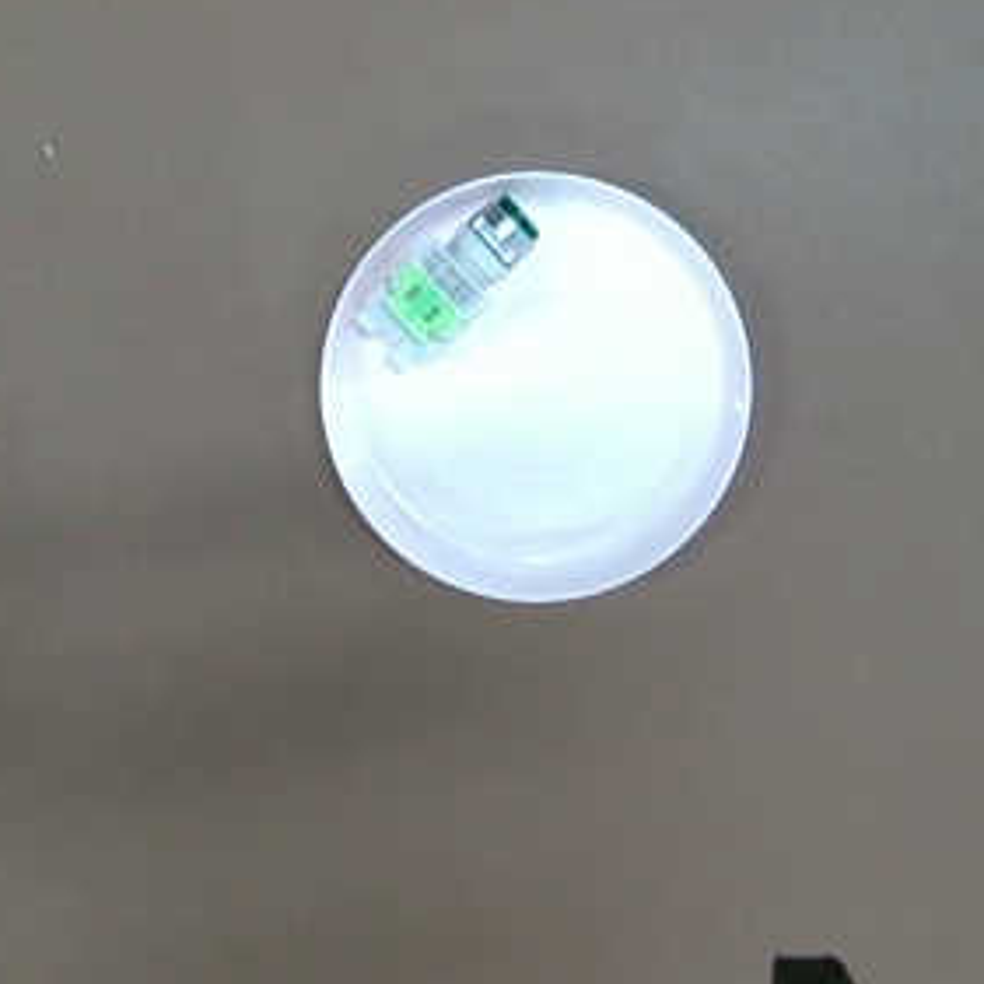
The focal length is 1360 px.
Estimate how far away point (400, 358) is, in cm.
59.7
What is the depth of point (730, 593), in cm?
60.7
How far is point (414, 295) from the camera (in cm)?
56.7
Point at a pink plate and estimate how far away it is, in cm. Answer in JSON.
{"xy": [562, 432], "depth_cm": 59.8}
